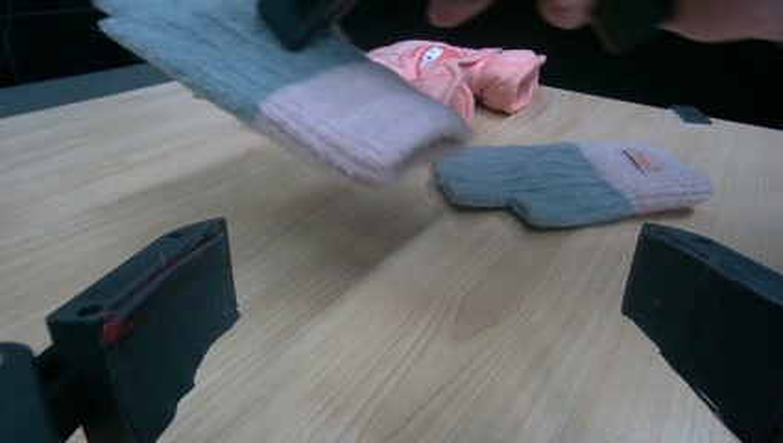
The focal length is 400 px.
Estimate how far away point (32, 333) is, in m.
0.17
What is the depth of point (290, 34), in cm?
15.9
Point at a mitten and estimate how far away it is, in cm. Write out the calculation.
Location: (569, 185)
Opposite edges: (442, 188), (710, 181)
Apparent size = √((710 - 442)² + (188 - 181)²) = 268 px
Actual size ≈ 16.6 cm
Depth = focal length · actual size / apparent size = 400 · 16.6 / 268 = 24.8 cm
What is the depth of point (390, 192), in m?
0.26
